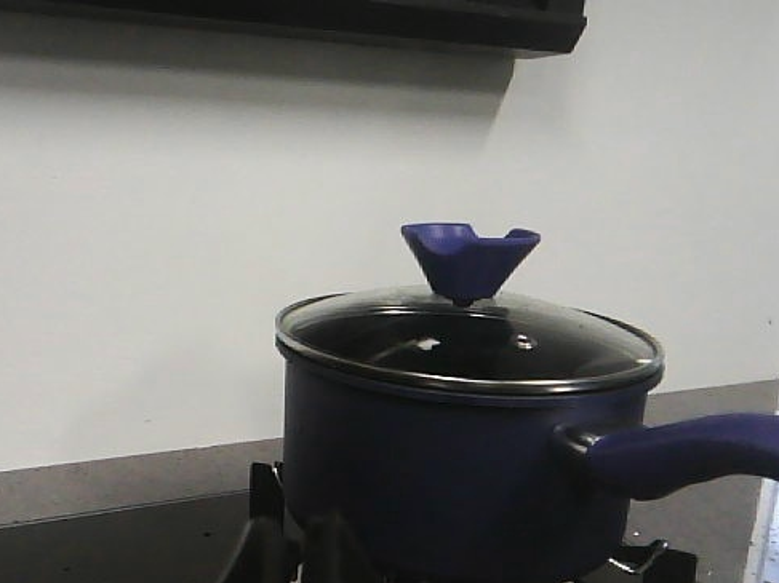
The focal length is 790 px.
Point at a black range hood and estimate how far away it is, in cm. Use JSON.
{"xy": [523, 27], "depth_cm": 55.0}
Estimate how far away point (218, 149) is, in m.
0.552
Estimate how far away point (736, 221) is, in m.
0.770
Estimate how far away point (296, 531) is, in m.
0.463
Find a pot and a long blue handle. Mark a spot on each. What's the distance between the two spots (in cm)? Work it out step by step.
Pot: pixel (463, 414), depth ≈ 28.8 cm
Long blue handle: pixel (643, 464), depth ≈ 26.1 cm
Difference in the image plane ≈ 5.5 cm
Depth difference = 28.8 - 26.1 = 2.7 cm
Straight-line distance = √(difference in the image plane² + depth difference²) = √(5.5² + 2.7²) = 6.1 cm
